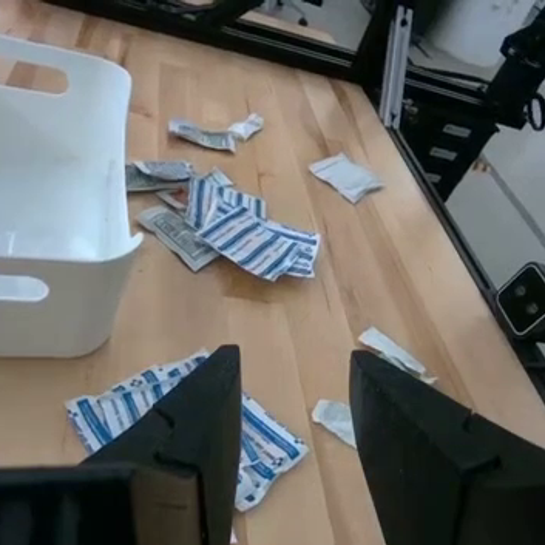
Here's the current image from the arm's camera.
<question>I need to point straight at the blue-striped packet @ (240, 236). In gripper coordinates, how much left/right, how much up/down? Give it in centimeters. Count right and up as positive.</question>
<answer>-2.2, -3.7</answer>
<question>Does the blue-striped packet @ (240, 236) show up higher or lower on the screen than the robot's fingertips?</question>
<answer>higher</answer>
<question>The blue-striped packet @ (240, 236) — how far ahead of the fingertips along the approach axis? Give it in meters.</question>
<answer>0.254</answer>
